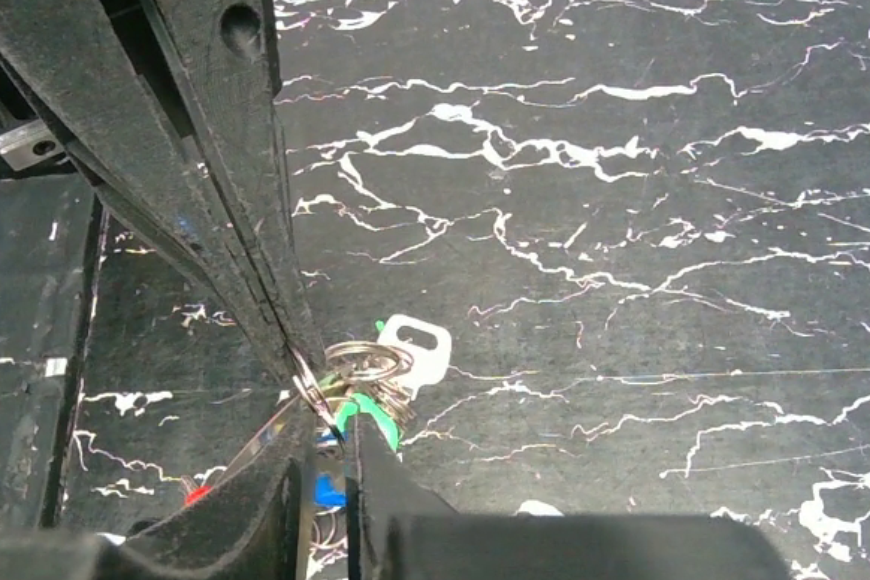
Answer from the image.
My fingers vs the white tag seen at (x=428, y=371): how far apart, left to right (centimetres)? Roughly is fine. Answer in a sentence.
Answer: With respect to the gripper tips, the lateral displacement of the white tag seen at (x=428, y=371) is 4 cm right.
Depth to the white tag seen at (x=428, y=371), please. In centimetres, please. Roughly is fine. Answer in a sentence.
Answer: Measured from the camera, the white tag seen at (x=428, y=371) is 29 cm away.
